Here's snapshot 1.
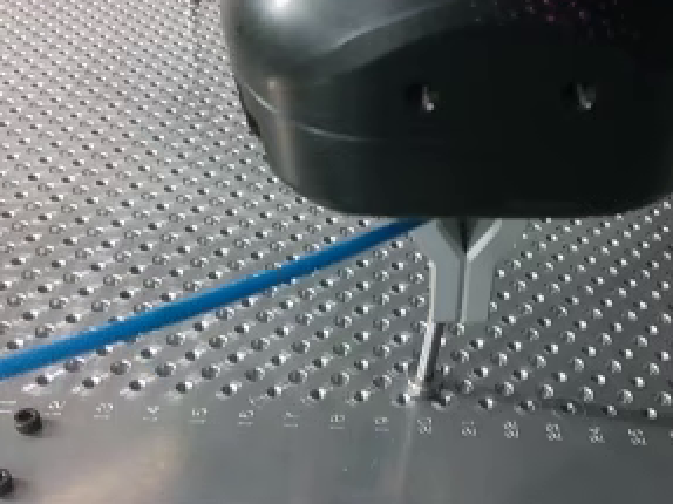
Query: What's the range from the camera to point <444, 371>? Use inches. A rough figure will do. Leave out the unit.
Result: 14
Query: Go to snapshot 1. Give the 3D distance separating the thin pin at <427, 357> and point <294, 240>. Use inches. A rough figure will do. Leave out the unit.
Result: 5
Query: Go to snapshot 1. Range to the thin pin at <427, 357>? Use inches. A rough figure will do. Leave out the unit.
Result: 13
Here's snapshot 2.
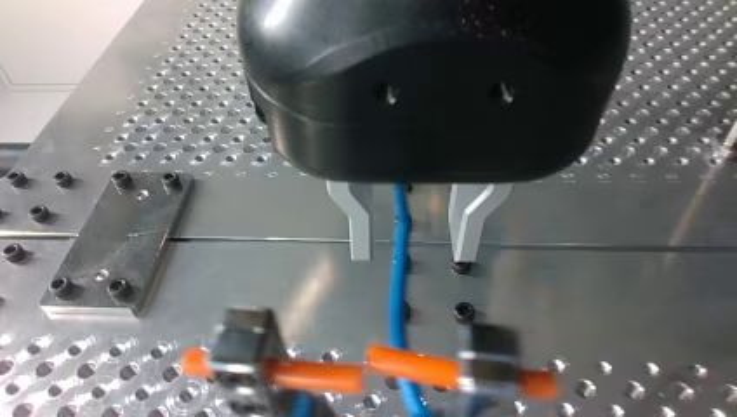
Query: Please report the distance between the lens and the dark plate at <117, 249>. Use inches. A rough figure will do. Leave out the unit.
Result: 11
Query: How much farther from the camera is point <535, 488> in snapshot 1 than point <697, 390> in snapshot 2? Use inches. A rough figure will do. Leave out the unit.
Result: 3
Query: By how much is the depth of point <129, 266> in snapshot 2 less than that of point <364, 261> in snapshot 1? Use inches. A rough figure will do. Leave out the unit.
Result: 5
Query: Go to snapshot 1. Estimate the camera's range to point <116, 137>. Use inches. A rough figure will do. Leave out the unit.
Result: 20
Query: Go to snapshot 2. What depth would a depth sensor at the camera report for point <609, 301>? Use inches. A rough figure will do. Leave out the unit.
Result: 10
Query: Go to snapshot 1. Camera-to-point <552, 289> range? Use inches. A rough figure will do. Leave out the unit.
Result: 16
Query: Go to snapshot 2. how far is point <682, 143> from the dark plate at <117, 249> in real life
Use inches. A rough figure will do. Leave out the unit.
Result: 13
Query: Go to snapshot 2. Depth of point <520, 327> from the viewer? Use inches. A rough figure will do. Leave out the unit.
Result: 10
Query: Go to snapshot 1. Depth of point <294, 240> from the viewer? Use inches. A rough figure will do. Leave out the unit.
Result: 17
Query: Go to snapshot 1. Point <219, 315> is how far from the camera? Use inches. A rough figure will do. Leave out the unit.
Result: 15
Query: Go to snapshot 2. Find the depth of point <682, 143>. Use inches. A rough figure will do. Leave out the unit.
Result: 13
